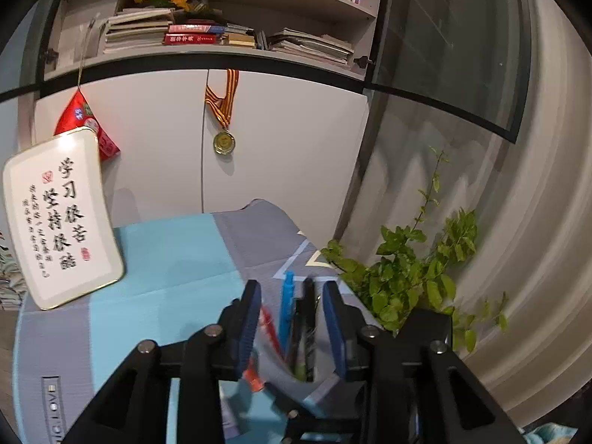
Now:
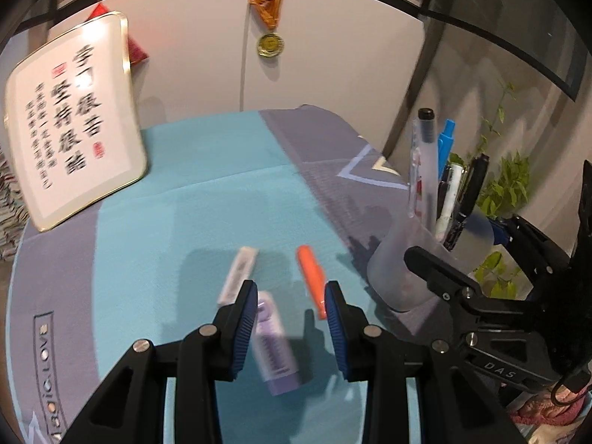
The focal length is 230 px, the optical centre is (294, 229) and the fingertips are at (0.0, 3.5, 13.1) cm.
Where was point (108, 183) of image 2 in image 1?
[94, 281]
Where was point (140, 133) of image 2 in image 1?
[117, 243]
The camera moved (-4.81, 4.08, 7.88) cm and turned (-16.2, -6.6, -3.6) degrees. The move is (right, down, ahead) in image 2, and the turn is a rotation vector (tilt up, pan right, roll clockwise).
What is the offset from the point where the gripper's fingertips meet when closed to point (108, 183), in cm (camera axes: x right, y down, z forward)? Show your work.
In image 1: (94, 281)
Lens distortion: too large to triangulate
Depth by eye ≈ 20.4 cm
Right of the camera ≈ -22.4 cm
Down from the camera ≈ -5.5 cm
From the fingertips = (right, down, depth) − fingertips = (-22.4, -5.5, 20.4) − (0.0, 3.5, 13.1) = (-22.4, -9.0, 7.3) cm
Would the fingertips close on that exact spot? no
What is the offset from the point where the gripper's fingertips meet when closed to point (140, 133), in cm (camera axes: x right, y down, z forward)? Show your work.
In image 1: (117, 243)
Lens distortion: too large to triangulate
Depth by eye ≈ 21.4 cm
Right of the camera ≈ -18.7 cm
Down from the camera ≈ -11.6 cm
From the fingertips = (right, down, depth) − fingertips = (-18.7, -11.6, 21.4) − (0.0, 3.5, 13.1) = (-18.7, -15.1, 8.3) cm
Would the fingertips close on that exact spot? no
